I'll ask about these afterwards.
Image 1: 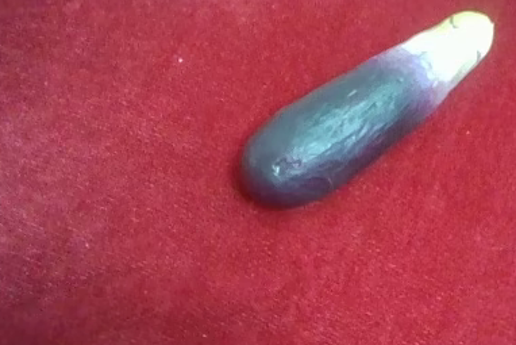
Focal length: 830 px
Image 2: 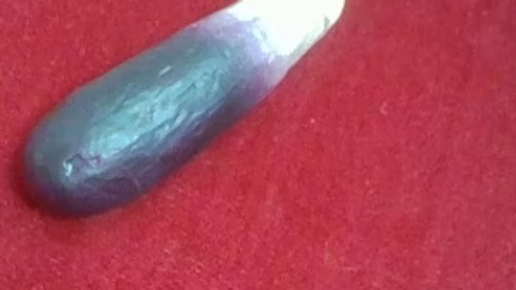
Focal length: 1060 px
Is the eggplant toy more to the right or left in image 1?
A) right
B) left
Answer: A)
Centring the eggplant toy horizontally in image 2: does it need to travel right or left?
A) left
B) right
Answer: B)
